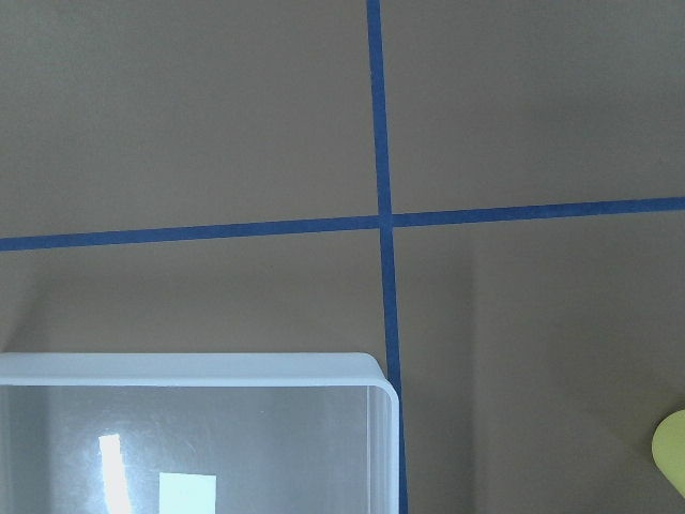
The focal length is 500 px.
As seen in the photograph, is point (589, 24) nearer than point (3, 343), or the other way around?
point (589, 24)

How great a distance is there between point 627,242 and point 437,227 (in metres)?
0.141

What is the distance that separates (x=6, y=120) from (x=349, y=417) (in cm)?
35.1

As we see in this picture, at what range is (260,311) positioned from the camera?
38.3 cm

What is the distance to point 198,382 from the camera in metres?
0.287

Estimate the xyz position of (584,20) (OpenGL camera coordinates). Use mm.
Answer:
(177, 175, -363)

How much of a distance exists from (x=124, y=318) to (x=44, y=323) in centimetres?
6.5

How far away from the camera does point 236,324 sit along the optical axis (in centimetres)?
38.5

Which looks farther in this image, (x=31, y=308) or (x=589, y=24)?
(x=31, y=308)

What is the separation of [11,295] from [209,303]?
6.23 inches

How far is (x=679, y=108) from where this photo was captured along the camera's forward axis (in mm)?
364

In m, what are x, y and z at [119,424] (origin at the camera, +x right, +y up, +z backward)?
(-0.175, -0.129, -0.390)

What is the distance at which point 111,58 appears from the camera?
14.91 inches

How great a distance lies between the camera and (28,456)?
0.394 m

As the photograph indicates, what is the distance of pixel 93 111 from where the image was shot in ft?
1.251

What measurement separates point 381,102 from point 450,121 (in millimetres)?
53

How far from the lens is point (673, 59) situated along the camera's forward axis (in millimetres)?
362

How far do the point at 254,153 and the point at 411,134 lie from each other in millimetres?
119

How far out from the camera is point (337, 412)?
383 mm

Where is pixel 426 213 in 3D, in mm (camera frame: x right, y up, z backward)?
(63, 35, -375)
